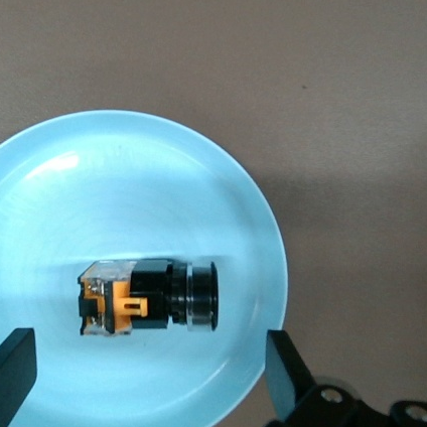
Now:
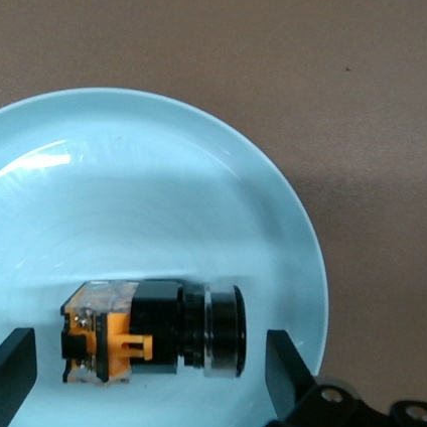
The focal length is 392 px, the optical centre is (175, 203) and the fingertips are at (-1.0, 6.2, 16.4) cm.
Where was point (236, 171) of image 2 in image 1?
[213, 172]
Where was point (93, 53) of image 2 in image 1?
[98, 79]
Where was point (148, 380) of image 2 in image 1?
[145, 333]
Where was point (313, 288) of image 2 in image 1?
[276, 265]
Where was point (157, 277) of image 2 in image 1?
[151, 257]
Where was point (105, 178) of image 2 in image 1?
[109, 179]
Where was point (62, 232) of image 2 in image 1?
[77, 222]
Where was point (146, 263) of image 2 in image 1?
[143, 245]
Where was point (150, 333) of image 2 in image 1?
[145, 296]
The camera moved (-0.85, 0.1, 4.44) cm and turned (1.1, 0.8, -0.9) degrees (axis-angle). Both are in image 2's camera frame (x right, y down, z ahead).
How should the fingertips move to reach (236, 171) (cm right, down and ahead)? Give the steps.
Match in image 1: (213, 172)
Lens distortion: small
With the camera's turn undone = (213, 172) rotated by (-1.1, -0.8, 0.9) degrees = (208, 180)
Disparity in x = 208 - 236 = -28 px
Pixels from centre = 208 - 175 = 33 px
Depth = (focal length * move right - pixels from centre * move ahead) / disparity = (392 * (-0.85) - 33 * 4.44) / (-28) = (-333.2 - 146.52) / (-28) = -479.72 / (-28) = 17.1 cm
Right of the camera = (x - centre x) * depth / focal length = (236 - 175) * 17.1 / 392 = 2.7 cm
Down from the camera = (y - centre y) * depth / focal length = (171 - 203) * 17.1 / 392 = -1.4 cm
Offset = (right, down, depth) - fingertips = (2.7, -1.4, 17.1) - (-1.0, 6.2, 16.4) = (3.7, -7.6, 0.7) cm
Would closing now pinch that exact spot? no
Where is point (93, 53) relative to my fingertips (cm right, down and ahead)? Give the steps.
Match in image 1: (98, 79)
Lens distortion: small
With the camera's turn undone = (98, 79) rotated by (-1.1, -0.8, 0.9) degrees = (95, 86)
Disparity in y = 86 - 53 = 33 px
Pixels from centre = 86 - 203 = -117 px
Depth = (focal length * move down - pixels from centre * move ahead) / disparity = (392 * 0.1 - (-117) * 4.44) / 33 = (39.2 - (-519.48)) / 33 = 558.68 / 33 = 16.9 cm
Right of the camera = (x - centre x) * depth / focal length = (93 - 175) * 16.9 / 392 = -3.5 cm
Down from the camera = (y - centre y) * depth / focal length = (53 - 203) * 16.9 / 392 = -6.5 cm
Offset = (right, down, depth) - fingertips = (-3.5, -6.5, 16.9) - (-1.0, 6.2, 16.4) = (-2.5, -12.7, 0.5) cm
Would closing now pinch that exact spot? no
